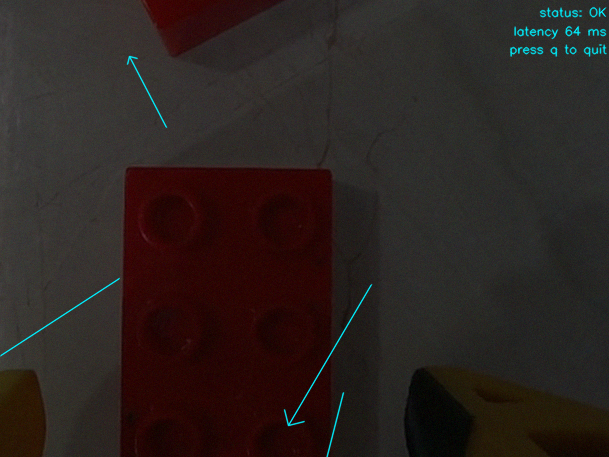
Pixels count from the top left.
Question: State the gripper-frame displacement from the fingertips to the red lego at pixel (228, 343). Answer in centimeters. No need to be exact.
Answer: Move 0 centimetres right, 1 centimetre up and 0 centimetres forward.

